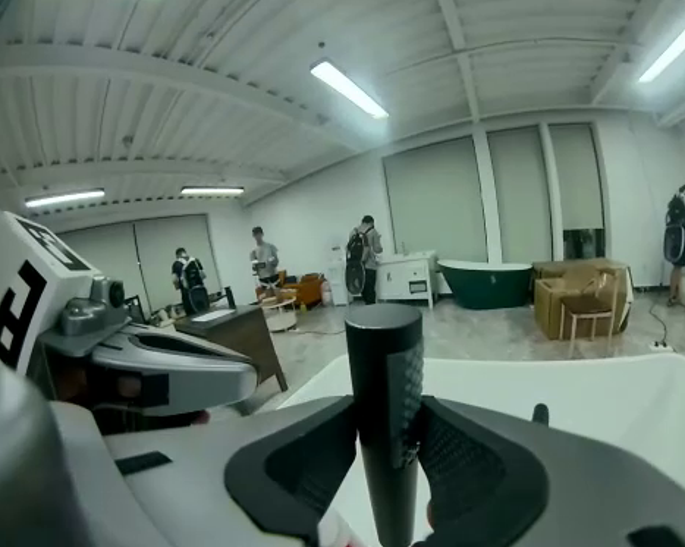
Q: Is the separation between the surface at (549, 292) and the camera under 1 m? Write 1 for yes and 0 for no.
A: 0
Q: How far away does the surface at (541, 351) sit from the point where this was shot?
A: I'd estimate 1321 mm.
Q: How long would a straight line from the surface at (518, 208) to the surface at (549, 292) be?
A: My estimate is 1736 mm.
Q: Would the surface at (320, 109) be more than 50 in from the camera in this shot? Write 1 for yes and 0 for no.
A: 1
